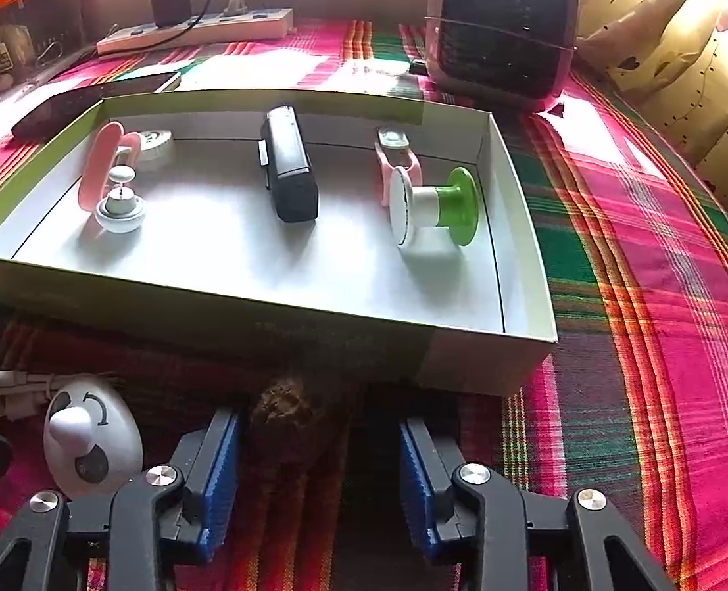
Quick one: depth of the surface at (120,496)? about 0.064 m
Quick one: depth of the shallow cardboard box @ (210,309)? about 0.111 m
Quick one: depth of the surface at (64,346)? about 0.130 m
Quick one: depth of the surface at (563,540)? about 0.067 m
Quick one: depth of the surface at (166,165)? about 0.205 m
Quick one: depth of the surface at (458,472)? about 0.082 m
